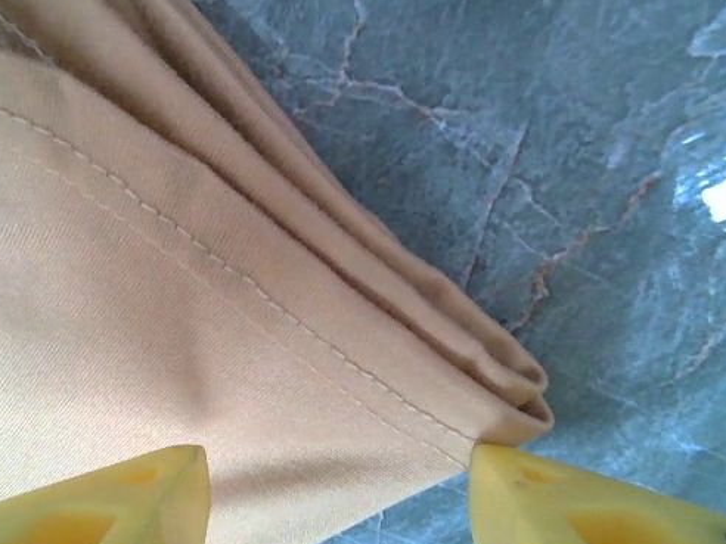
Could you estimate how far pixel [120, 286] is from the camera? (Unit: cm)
9 centimeters
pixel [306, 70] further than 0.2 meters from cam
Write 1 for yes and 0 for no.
0
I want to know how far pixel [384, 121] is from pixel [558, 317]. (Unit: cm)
4 centimeters
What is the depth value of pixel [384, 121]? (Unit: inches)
3 inches
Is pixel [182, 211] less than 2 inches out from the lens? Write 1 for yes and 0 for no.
0
